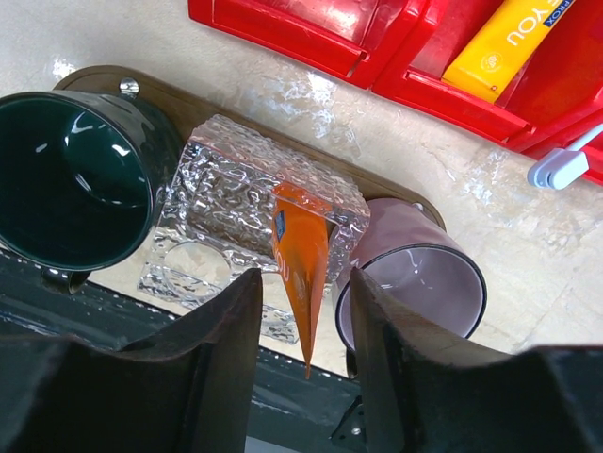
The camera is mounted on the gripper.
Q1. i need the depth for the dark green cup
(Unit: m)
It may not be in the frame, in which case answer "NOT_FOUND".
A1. 0.237 m

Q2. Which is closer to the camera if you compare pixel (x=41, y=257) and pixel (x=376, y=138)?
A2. Pixel (x=41, y=257)

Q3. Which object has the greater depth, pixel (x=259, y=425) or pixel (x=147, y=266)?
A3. Pixel (x=259, y=425)

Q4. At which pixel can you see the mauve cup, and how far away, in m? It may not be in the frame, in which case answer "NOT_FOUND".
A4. (x=415, y=274), 0.291 m

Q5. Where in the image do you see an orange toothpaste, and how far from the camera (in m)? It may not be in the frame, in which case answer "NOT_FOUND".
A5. (x=301, y=256), 0.151 m

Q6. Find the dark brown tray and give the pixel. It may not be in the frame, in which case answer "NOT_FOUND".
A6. (x=95, y=76)

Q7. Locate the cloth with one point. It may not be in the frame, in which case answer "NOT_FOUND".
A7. NOT_FOUND

